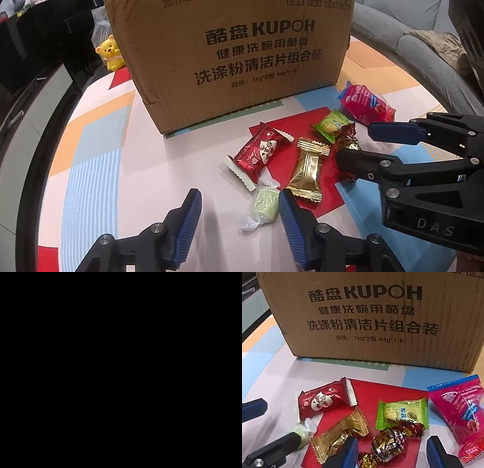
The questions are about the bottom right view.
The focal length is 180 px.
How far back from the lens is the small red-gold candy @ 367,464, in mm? Looks like 116 millimeters.
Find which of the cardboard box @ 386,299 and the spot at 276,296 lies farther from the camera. That would be the spot at 276,296.
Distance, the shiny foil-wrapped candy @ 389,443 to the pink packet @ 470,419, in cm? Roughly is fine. Just about 6 centimeters.
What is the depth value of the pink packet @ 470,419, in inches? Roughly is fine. Maybe 4 inches.
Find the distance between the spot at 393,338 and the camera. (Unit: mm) 166 millimeters from the camera.
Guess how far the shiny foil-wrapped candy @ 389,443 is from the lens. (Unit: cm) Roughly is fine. Maybe 12 centimeters.
